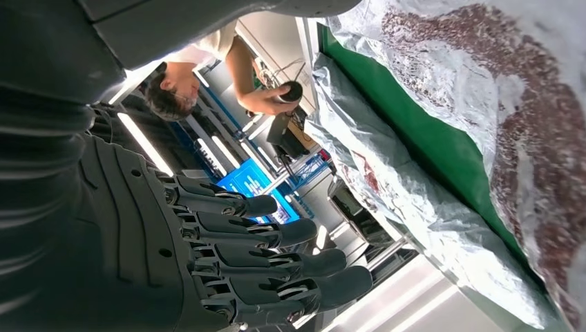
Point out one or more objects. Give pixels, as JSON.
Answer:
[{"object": "person", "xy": [182, 79]}]

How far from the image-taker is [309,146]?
1.29m
